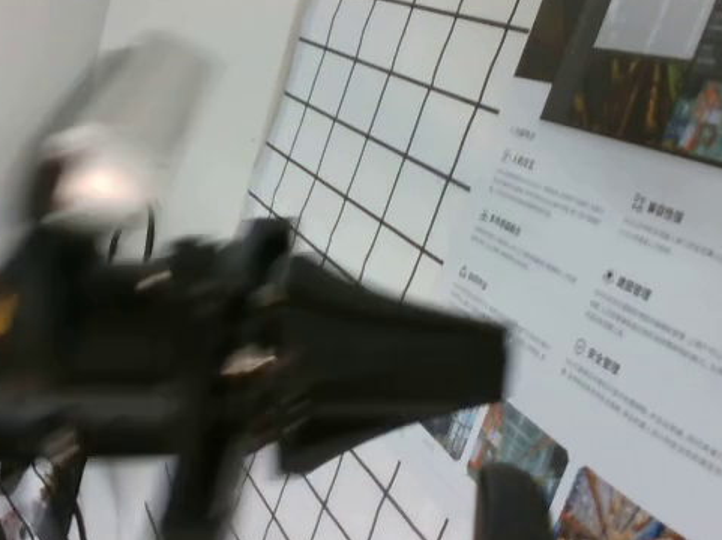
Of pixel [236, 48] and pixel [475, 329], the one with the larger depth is pixel [236, 48].
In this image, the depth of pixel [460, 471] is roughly forty-one centimetres.
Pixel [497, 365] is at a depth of twenty-eight centimetres.
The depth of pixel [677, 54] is thirty-four centimetres.
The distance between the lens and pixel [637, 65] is thirty-six centimetres.
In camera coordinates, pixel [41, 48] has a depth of one hundred forty-one centimetres.
